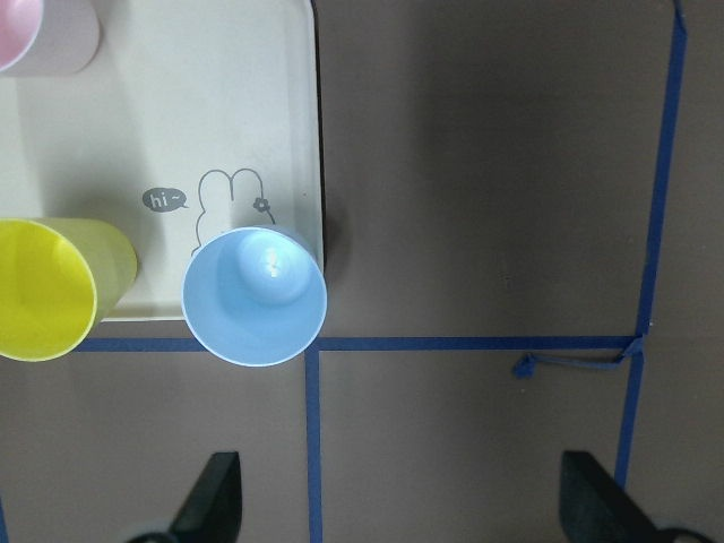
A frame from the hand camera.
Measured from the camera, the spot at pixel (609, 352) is 38.4 cm away.
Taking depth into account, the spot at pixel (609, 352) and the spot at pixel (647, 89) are 18.3 cm apart.
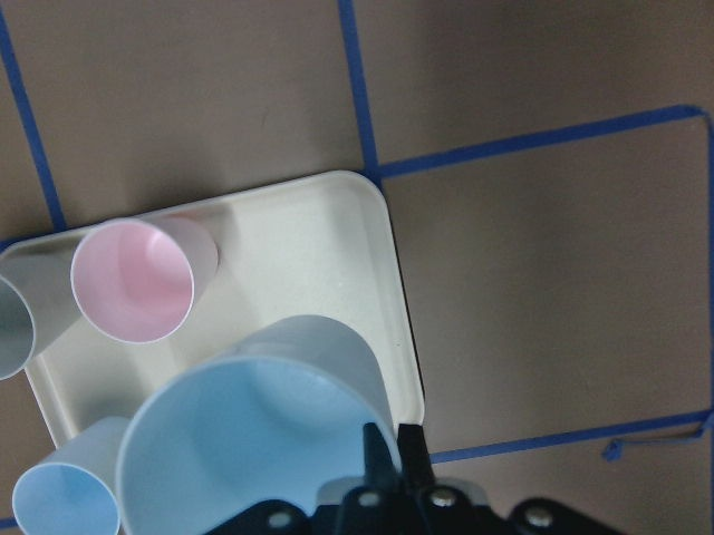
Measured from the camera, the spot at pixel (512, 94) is 34.2 cm away.
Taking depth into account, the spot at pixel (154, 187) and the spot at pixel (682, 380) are 41.3 cm apart.
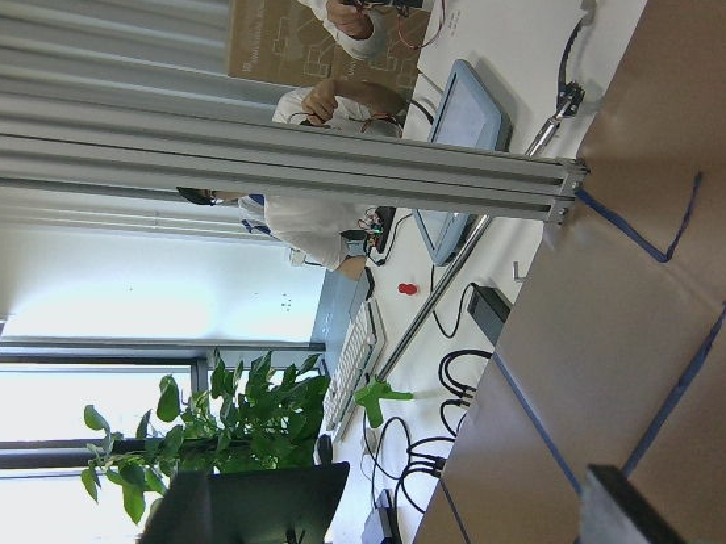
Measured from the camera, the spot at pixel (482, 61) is 100.0 cm away.
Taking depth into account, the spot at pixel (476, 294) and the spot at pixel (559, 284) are 25.8 cm apart.
